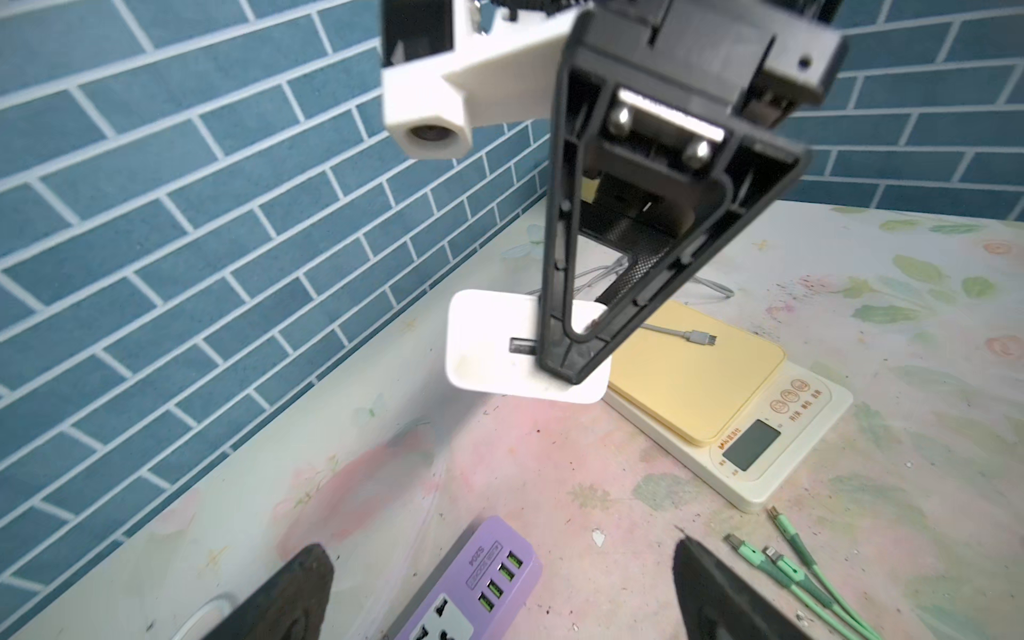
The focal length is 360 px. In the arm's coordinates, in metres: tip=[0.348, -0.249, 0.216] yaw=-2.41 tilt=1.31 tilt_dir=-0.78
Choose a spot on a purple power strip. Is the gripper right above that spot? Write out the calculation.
Purple power strip: at (488, 581)
Spot straight below the gripper: below the picture
Gap right in the picture ≈ -0.048 m
Gap up in the picture ≈ 0.046 m
Picture right, in the arm's axes = (cos(yaw), sin(yaw)) = (cos(-2.41), sin(-2.41)) = (-0.744, -0.668)
Picture up, in the arm's axes = (-sin(yaw), cos(yaw)) = (0.668, -0.744)
Move = gap right · picture right + gap up · picture up = -0.048 · (-0.744, -0.668) + 0.046 · (0.668, -0.744) = (0.066, -0.002) m
Goal = tip + move = (0.348, -0.249) + (0.066, -0.002) = (0.414, -0.251) m
Length of the move = √(0.066² + (-0.002)²) = 0.066 m
Lined up (within 0.02 m)? 0.066 ≥ 0.02, so no
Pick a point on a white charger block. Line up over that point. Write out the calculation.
White charger block: at (492, 318)
Spot straight below the gripper: below the picture
Gap right in the picture ≈ 0.004 m
Gap up in the picture ≈ 0.053 m
Picture right, in the arm's axes = (cos(yaw), sin(yaw)) = (cos(-2.41), sin(-2.41)) = (-0.744, -0.668)
Picture up, in the arm's axes = (-sin(yaw), cos(yaw)) = (0.668, -0.744)
Move = gap right · picture right + gap up · picture up = 0.004 · (-0.744, -0.668) + 0.053 · (0.668, -0.744) = (0.032, -0.042) m
Goal = tip + move = (0.348, -0.249) + (0.032, -0.042) = (0.380, -0.291) m
Length of the move = √(0.032² + (-0.042)²) = 0.053 m
Lined up before the move (within 0.02 m)? 0.053 ≥ 0.02, so no
